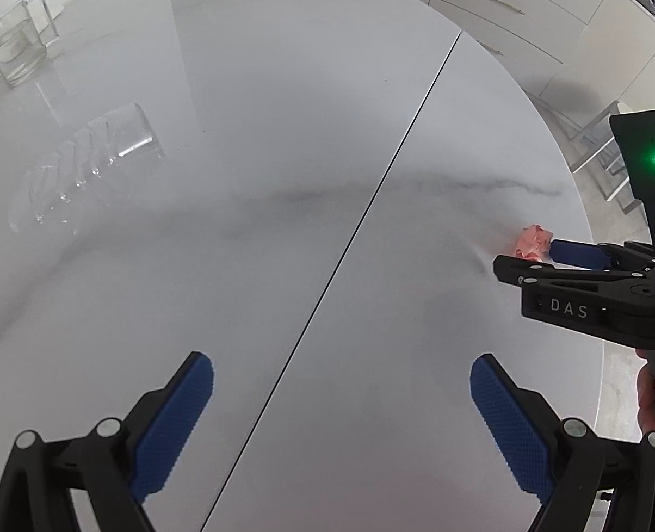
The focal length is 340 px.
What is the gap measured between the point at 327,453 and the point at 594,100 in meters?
2.036

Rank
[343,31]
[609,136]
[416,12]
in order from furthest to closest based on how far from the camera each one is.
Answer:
[609,136], [416,12], [343,31]

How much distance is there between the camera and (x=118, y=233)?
18.8 cm

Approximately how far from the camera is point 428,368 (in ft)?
0.583

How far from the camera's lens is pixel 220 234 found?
19.5 centimetres

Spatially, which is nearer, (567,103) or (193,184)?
(193,184)

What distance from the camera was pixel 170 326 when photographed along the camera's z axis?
17.3cm

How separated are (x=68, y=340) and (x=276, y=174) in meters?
0.175

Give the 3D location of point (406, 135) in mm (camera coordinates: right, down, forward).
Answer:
(60, -100, 237)

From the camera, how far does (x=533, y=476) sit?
2.29 inches

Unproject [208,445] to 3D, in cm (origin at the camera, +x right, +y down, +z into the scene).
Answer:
(-6.5, 9.5, 15.2)

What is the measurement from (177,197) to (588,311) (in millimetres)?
237

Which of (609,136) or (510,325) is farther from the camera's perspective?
(609,136)

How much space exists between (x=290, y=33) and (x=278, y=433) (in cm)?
35.1

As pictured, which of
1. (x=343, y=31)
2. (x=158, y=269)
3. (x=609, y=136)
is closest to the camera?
(x=158, y=269)

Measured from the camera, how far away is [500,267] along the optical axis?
0.630 feet

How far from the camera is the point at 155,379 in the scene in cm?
15.9

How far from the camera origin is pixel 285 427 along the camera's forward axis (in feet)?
0.523

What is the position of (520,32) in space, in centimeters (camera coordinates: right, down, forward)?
(94.7, -118.5, 115.6)

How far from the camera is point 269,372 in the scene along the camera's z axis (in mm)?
170

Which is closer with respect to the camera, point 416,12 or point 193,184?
point 193,184

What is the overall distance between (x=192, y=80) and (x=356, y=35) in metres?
0.176

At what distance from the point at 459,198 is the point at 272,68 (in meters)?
0.194
